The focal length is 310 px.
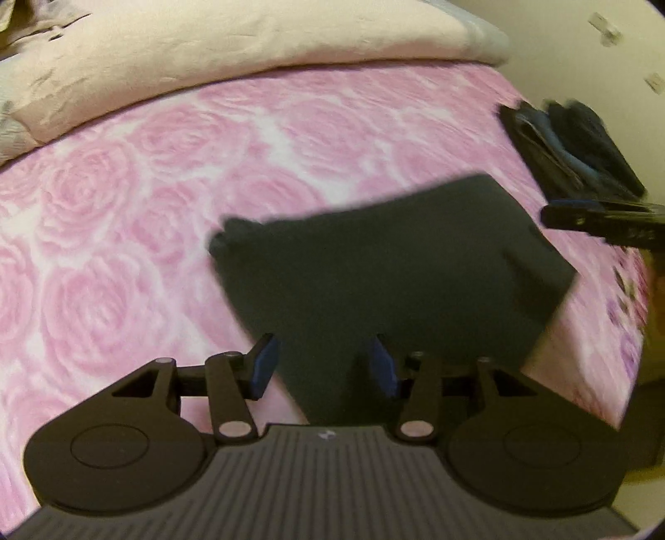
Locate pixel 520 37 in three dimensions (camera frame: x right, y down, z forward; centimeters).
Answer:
(86.9, -105.8, 89.3)

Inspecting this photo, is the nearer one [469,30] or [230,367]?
[230,367]

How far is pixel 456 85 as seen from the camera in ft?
1.702

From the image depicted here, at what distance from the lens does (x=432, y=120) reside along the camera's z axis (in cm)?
42.0

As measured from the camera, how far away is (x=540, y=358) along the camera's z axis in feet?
0.915

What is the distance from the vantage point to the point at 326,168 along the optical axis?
312 mm

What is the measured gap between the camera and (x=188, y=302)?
218 mm

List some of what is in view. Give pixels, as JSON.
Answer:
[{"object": "dark folded garment", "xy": [386, 266]}]

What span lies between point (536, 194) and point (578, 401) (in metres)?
0.322

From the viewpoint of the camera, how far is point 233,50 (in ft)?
1.011

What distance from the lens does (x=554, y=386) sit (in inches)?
10.55

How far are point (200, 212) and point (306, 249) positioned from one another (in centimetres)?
10.5

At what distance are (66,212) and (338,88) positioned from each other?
380mm

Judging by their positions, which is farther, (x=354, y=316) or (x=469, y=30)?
(x=469, y=30)

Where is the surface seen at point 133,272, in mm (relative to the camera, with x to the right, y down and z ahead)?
(-158, 2, 215)

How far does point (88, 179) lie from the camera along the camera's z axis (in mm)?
233

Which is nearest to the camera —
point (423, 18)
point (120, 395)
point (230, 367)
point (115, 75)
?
point (120, 395)

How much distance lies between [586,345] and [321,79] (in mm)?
540
